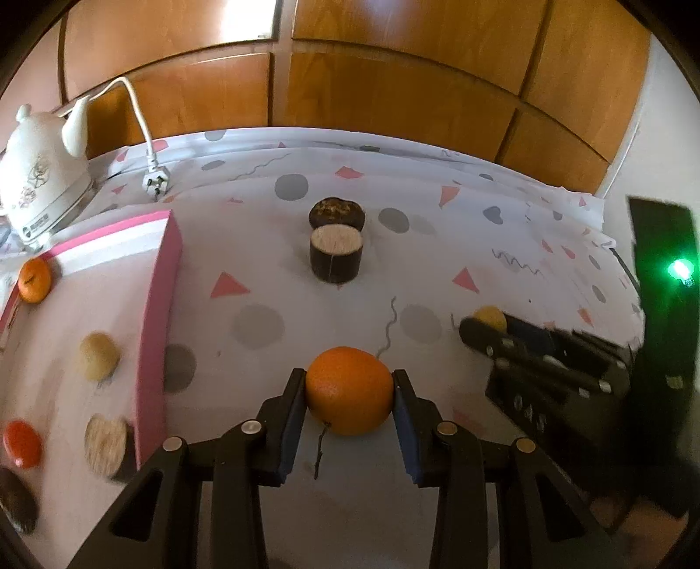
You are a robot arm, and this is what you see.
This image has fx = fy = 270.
Prompt: Can you estimate how wide the small orange seen at (348, 384) actually is in cm?
Response: 3.6 centimetres

Prompt: Of the pale round fruit seen at (492, 317) and the small orange seen at (348, 384), which has the smaller depth?
Response: the small orange

Prompt: I'd like to know the distance between the pale round fruit seen at (492, 317) and the small orange seen at (348, 384). [cm]
Response: 11.9 centimetres

